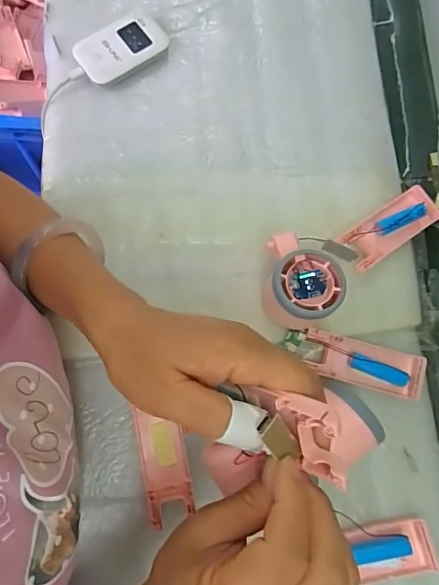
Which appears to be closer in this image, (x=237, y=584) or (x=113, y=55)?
(x=237, y=584)

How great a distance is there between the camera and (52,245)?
28.7 cm

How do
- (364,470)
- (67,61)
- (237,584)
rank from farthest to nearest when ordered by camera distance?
(67,61) > (364,470) > (237,584)

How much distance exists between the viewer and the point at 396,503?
0.40m

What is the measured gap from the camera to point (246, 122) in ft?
1.48

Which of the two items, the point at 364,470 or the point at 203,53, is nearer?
the point at 364,470

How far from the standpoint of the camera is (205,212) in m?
0.42

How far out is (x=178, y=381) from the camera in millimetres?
217

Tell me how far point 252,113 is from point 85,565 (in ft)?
1.46

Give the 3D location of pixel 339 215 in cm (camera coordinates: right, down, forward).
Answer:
(11.3, -7.6, 43.3)

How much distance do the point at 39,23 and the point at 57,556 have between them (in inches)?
27.96

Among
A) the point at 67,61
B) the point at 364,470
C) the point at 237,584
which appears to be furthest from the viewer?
the point at 67,61

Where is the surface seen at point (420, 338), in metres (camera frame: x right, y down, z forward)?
(0.181, 0.040, 0.427)

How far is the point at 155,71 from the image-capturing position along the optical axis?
1.491ft

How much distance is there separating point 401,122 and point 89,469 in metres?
0.46

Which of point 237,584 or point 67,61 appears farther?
point 67,61

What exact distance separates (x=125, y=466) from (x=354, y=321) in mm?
239

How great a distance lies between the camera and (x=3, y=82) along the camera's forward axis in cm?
54.9

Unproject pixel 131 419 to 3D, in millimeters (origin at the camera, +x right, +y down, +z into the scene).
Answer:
(-78, 110, 380)

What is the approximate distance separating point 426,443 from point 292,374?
250mm

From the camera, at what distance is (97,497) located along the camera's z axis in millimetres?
367

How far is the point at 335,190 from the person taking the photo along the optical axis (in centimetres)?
44.0

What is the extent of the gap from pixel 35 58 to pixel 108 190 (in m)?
0.32
